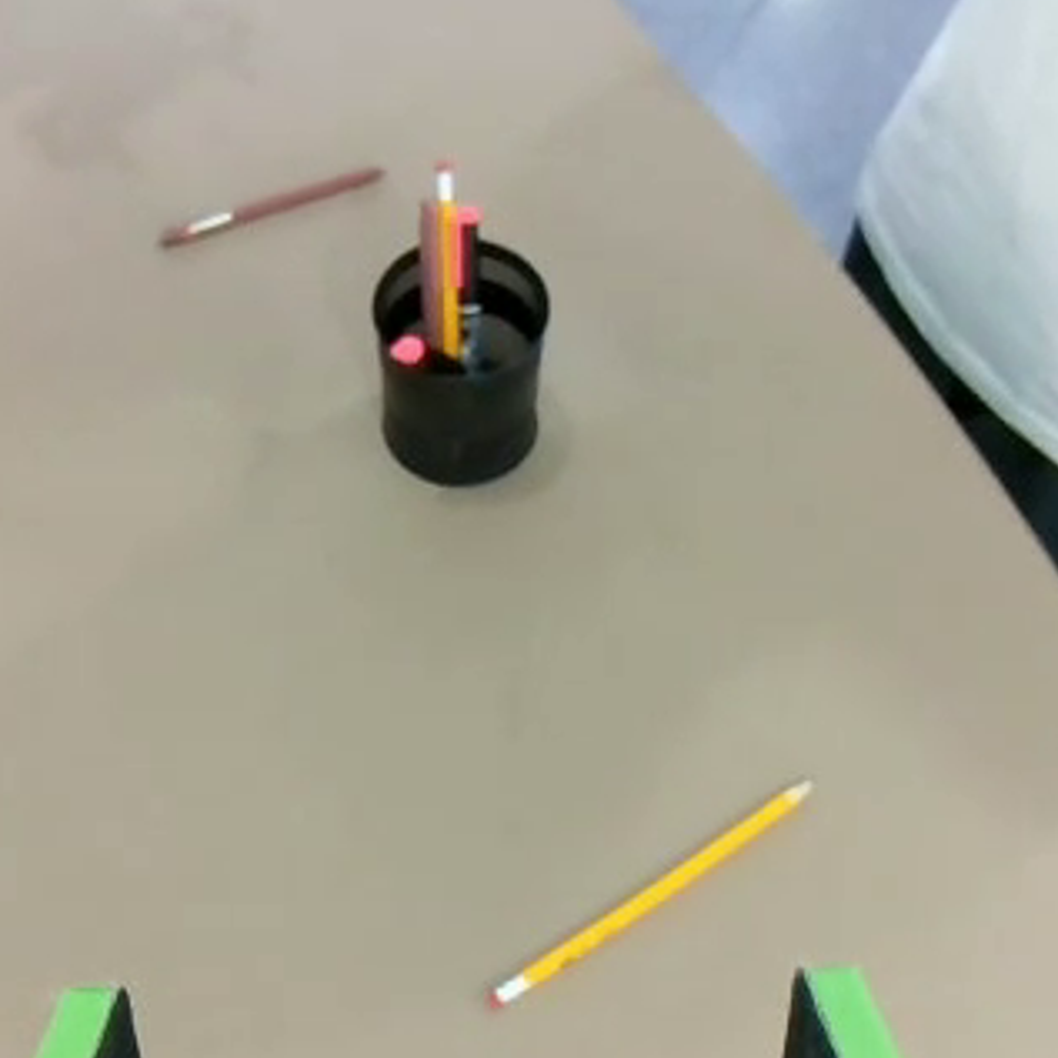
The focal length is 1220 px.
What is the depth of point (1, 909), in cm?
54.0
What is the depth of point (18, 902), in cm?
54.1
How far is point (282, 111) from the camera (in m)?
0.726
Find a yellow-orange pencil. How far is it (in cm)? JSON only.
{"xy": [789, 799], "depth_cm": 55.1}
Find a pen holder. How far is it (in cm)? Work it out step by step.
Position in the image: (462, 418)
Opposite edges: (382, 373), (539, 360)
Size in the image = √((539 - 382)² + (373 - 360)²) = 158 px
Physical size ≈ 7.2 cm
Distance = focal length · physical size / size in the image = 1220 · 7.2 / 158 = 55.6 cm
